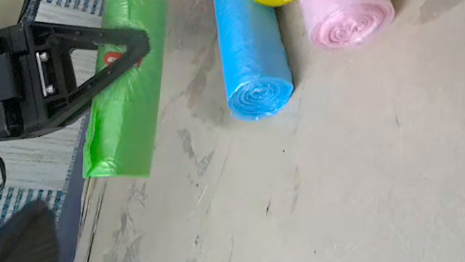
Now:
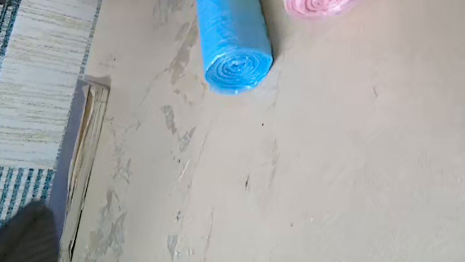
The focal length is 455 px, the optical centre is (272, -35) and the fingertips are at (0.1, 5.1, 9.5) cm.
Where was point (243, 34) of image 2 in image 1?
[265, 62]
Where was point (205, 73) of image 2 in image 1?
[227, 100]
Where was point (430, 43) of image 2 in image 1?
[451, 76]
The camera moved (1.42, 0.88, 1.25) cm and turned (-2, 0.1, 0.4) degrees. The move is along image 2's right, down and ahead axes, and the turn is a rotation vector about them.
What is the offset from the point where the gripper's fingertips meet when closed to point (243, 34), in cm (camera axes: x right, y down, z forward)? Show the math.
Same point in image 1: (265, 62)
Lens distortion: small
With the camera's turn undone = (265, 62) rotated by (2, -0.1, -0.4) degrees = (265, 46)
Parallax in x = 265 - 243 = 22 px
Pixels from centre = 265 - 272 = -7 px
Depth = (focal length * move right - pixels from centre * move ahead) / parallax = (455 * 1.42 - (-7) * 1.25) / 22 = (646.1 - (-8.75)) / 22 = 654.85 / 22 = 29.8 cm
Right of the camera ~ -1.9 cm
Down from the camera ~ 4.2 cm
Offset = (right, down, depth) - fingertips = (-1.9, 4.2, 29.8) - (0.1, 5.1, 9.5) = (-2.0, -0.9, 20.3) cm
Is that point where the fingertips would close? no
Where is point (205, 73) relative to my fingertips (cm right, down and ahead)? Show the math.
Same point in image 1: (227, 100)
Lens distortion: small
With the camera's turn undone = (227, 100) rotated by (2, -0.1, -0.4) degrees = (228, 83)
Parallax in x = 228 - 205 = 23 px
Pixels from centre = 228 - 272 = -44 px
Depth = (focal length * move right - pixels from centre * move ahead) / parallax = (455 * 1.42 - (-44) * 1.25) / 23 = (646.1 - (-55)) / 23 = 701.1 / 23 = 30.5 cm
Right of the camera ~ -4.5 cm
Down from the camera ~ 6.7 cm
Offset = (right, down, depth) - fingertips = (-4.5, 6.7, 30.5) - (0.1, 5.1, 9.5) = (-4.6, 1.6, 21.0) cm
Is that point where the fingertips would close? no
